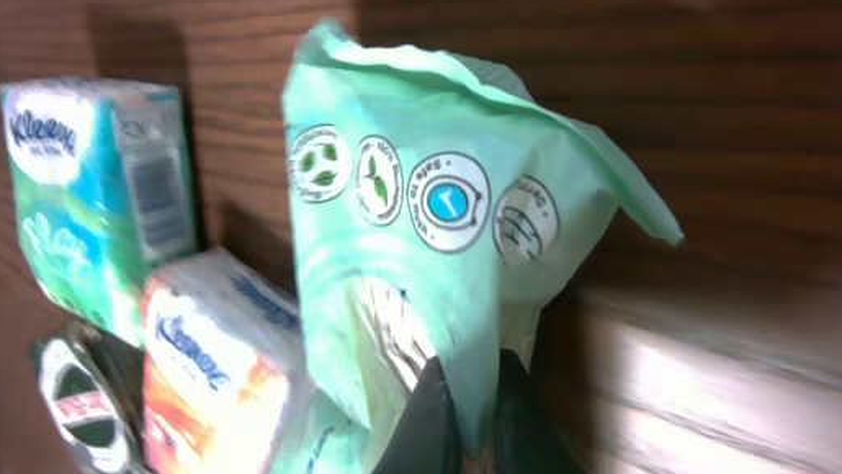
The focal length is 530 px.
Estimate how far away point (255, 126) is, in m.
0.146
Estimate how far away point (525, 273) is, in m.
0.089
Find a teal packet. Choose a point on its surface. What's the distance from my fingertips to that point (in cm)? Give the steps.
Where the fingertips would meet: at (460, 398), depth ≈ 9.5 cm
Teal packet: at (460, 188), depth ≈ 8.0 cm
Ahead = object depth − fingertip depth = 8.0 − 9.5 = -1.5 cm
Right of the fingertips ≈ 0.0 cm
Down from the fingertips ≈ -3.7 cm
Total distance = √(ahead² + right² + down²) = √((-1.5)² + 0.0² + (-3.7)²) = 4.0 cm
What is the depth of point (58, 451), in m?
0.307
